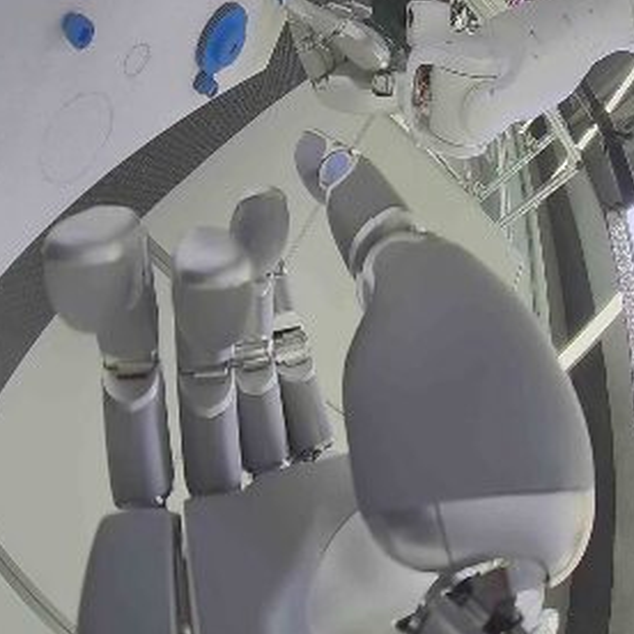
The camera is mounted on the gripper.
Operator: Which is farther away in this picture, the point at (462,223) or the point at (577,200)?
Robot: point at (577,200)
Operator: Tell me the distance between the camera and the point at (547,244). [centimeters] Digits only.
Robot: 235
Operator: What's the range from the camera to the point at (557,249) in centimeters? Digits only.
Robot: 239
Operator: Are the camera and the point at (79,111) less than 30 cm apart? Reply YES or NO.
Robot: YES
